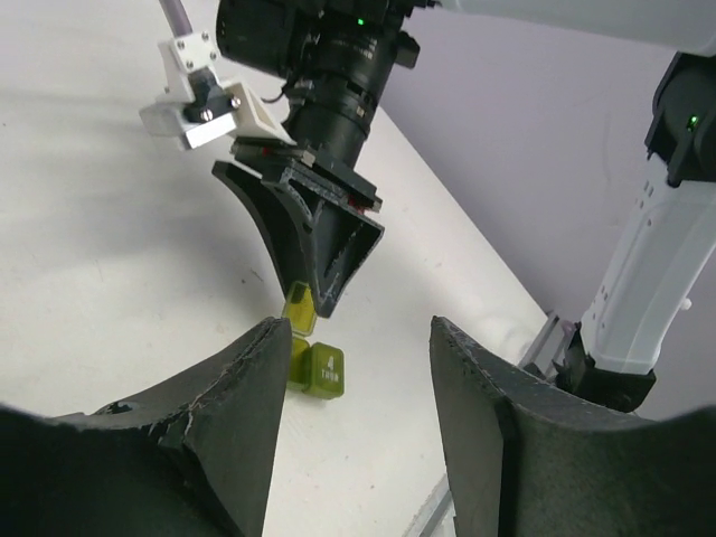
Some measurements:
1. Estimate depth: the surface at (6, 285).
25.2cm
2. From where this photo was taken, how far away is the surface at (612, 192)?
67.7cm
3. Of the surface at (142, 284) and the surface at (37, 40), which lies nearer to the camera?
the surface at (142, 284)
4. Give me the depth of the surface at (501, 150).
74.8cm
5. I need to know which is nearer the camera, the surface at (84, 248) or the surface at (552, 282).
the surface at (84, 248)
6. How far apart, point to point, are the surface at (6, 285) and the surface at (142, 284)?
7.6cm
